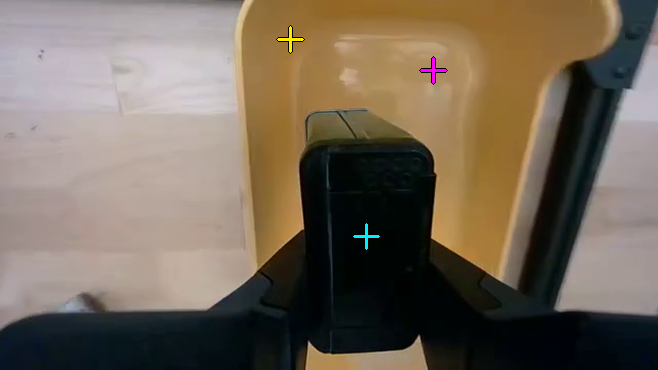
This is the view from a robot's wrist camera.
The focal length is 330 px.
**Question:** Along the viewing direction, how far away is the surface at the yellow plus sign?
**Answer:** 17.5 centimeters

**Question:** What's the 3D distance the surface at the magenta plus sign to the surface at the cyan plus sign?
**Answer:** 15.1 centimeters

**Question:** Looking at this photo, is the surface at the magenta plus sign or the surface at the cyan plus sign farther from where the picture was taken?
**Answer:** the surface at the magenta plus sign

